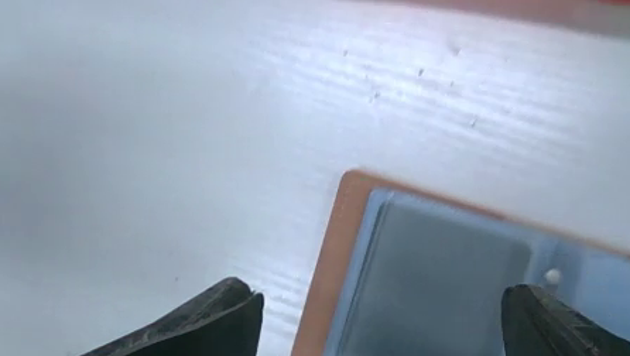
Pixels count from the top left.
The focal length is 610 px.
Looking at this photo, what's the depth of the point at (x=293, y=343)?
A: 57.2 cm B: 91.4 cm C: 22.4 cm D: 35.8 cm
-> C
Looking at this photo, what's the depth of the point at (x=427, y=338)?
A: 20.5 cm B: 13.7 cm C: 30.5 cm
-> A
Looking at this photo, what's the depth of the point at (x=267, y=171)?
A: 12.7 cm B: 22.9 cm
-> B
